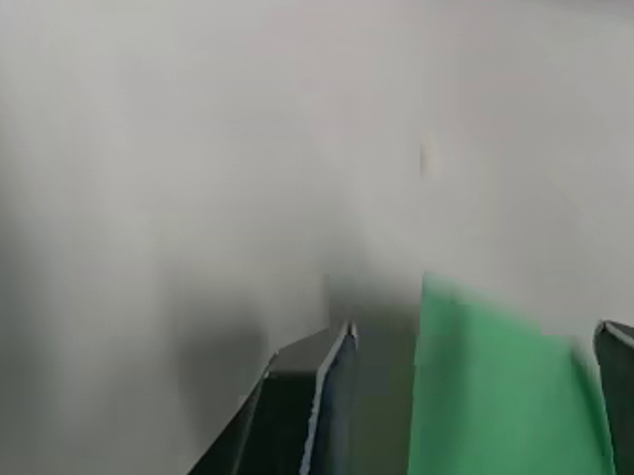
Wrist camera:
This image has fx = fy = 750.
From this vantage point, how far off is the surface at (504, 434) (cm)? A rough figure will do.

13 cm.

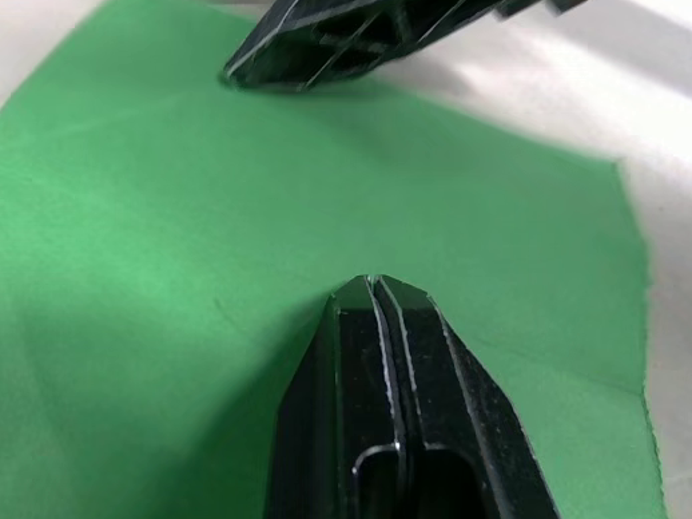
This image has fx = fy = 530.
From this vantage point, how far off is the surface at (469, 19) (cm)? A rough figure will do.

12 cm.

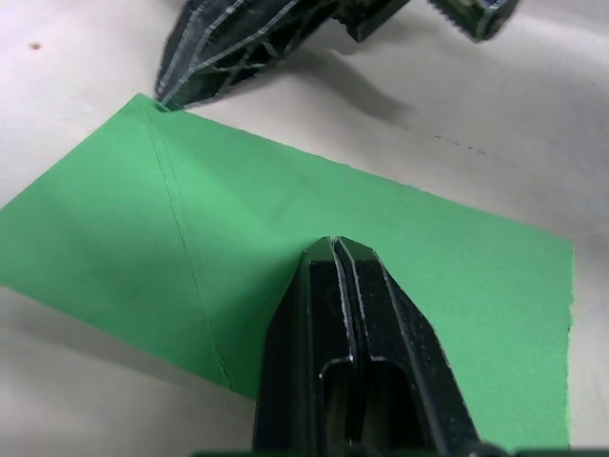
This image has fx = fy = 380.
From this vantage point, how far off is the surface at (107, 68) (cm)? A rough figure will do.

14 cm.

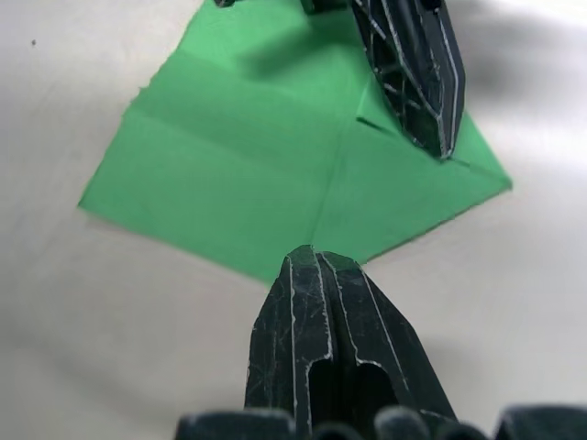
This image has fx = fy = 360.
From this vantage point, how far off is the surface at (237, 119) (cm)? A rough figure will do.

14 cm.

